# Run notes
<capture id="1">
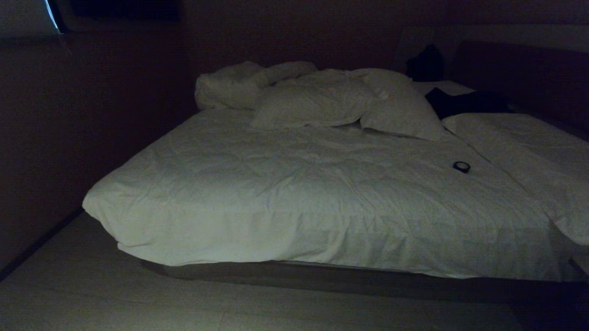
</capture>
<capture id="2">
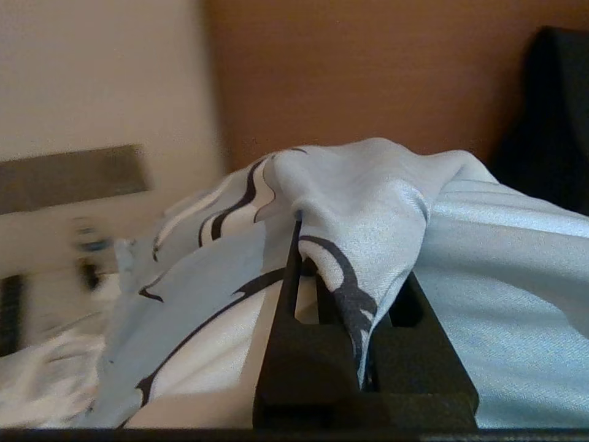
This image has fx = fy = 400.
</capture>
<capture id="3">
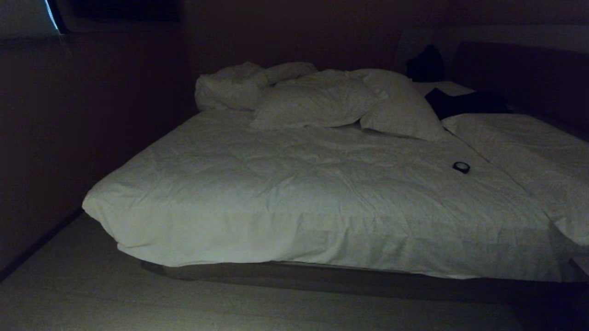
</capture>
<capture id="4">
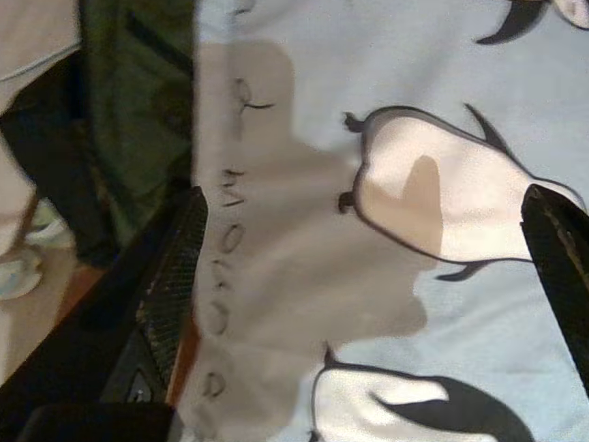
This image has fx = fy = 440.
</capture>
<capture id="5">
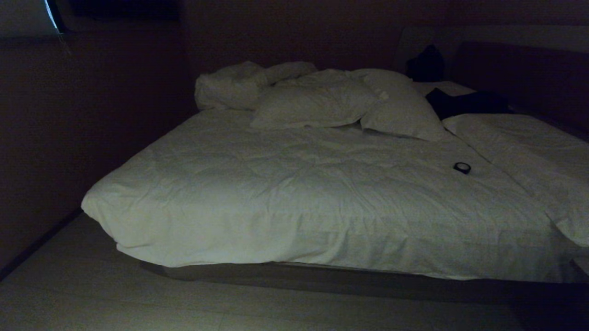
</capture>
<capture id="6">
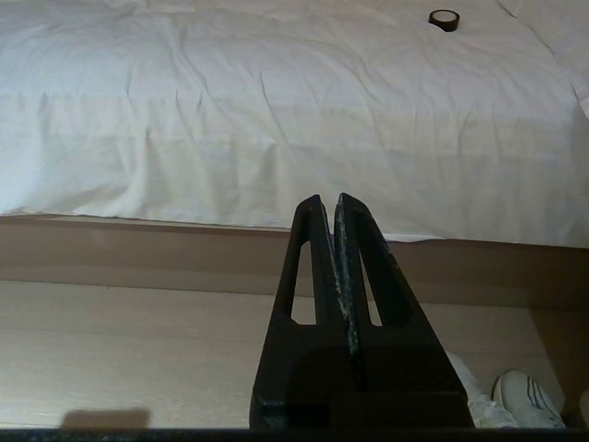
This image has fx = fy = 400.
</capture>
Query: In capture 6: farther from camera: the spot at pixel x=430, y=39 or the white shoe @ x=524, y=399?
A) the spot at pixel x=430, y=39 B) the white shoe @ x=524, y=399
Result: B
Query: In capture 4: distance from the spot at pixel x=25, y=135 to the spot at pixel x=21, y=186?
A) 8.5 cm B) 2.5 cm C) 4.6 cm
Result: C
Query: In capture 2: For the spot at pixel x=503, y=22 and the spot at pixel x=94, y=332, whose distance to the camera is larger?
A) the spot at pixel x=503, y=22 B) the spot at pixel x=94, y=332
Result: B
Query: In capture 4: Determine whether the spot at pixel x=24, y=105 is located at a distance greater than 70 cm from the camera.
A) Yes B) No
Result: B
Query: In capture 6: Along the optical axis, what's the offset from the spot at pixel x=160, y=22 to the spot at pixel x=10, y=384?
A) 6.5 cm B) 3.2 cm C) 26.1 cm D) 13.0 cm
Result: D
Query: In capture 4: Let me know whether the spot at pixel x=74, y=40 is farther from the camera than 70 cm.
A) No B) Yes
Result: A
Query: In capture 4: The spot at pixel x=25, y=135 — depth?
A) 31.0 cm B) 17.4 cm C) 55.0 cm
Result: A
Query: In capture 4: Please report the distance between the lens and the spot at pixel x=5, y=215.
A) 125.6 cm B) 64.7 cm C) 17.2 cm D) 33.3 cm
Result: D
